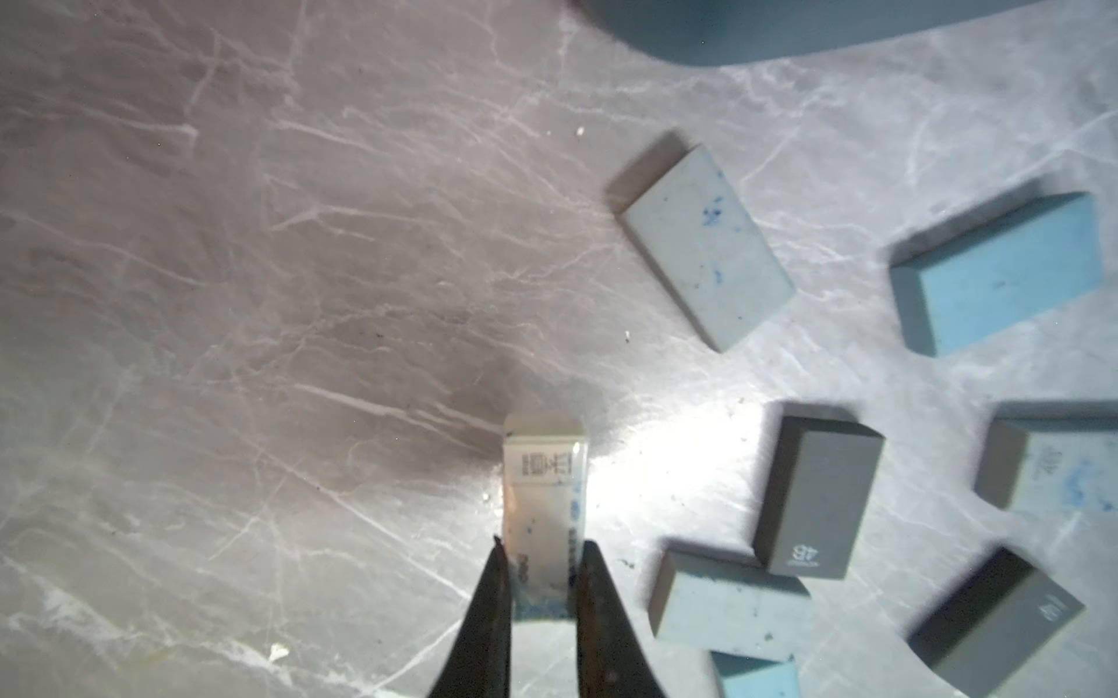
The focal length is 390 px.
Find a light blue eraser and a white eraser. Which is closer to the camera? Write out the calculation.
Light blue eraser: at (689, 221), depth ≈ 9.7 cm
White eraser: at (724, 606), depth ≈ 12.0 cm
Comparison: 9.7 < 12.0
Closer to the camera: light blue eraser
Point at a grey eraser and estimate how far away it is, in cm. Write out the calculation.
Position in the image: (824, 461)
Edges: (798, 575), (835, 421)
Size in pixels = √((835 - 798)² + (575 - 421)²) = 158 px
Real size ≈ 4.6 cm
Distance from the camera = focal length · real size / size in pixels = 390 · 4.6 / 158 = 11.4 cm
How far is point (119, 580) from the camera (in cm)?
12.7
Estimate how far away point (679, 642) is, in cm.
12.4
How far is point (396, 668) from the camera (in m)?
0.135
